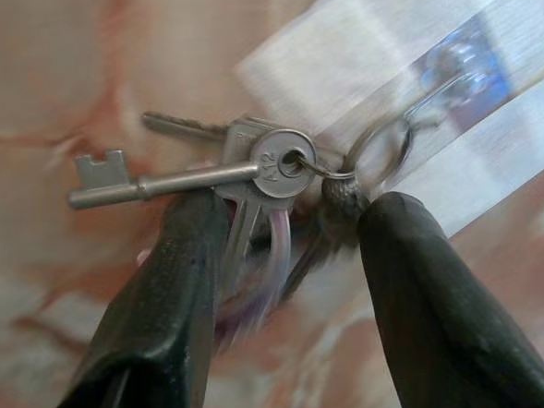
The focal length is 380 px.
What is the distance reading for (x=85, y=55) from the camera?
0.11 m

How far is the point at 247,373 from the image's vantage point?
0.18 meters

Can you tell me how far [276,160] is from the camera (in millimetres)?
115

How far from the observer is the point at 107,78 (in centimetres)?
11.0

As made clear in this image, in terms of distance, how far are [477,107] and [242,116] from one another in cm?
8.0

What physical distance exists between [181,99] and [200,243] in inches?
2.28

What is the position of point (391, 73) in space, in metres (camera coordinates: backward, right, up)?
(-0.117, 0.037, 0.041)

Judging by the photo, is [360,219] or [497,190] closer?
[360,219]

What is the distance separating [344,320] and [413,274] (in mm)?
104

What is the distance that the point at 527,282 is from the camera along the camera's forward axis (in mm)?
168

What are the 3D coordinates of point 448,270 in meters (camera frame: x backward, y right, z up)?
(-0.065, 0.030, -0.011)

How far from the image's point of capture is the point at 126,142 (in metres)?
0.12

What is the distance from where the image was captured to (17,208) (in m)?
0.12

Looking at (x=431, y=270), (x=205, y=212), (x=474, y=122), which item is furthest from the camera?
(x=474, y=122)

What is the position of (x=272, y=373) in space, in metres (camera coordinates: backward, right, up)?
(-0.177, 0.000, -0.080)

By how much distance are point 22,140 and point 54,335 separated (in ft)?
0.28

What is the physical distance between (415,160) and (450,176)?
17 millimetres

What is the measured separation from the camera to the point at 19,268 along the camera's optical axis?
13.7 cm

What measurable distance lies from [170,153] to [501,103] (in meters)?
0.11

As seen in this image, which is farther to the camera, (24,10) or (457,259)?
(24,10)

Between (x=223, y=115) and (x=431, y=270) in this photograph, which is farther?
(x=223, y=115)

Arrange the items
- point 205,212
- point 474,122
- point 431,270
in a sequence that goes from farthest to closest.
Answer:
point 474,122 → point 205,212 → point 431,270

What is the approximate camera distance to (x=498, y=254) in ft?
0.52
